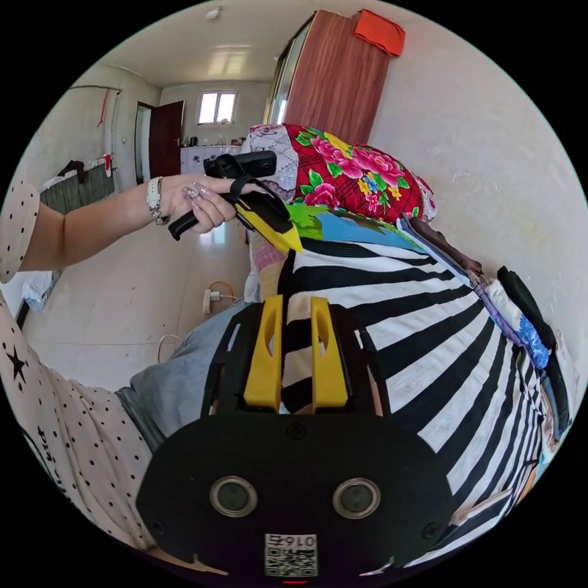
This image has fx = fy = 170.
point x=213, y=252 rearward offset from point x=424, y=331 (centimetres) ... 139.0
nearer item, point x=168, y=339 vs point x=401, y=223 ... point x=401, y=223
point x=397, y=256 depth value (centimetres) ... 48.0
depth margin point x=184, y=313 over point x=374, y=306 (centimetres) ... 78.8
direct distance point x=374, y=306–point x=168, y=339 (centimetres) ... 115.4
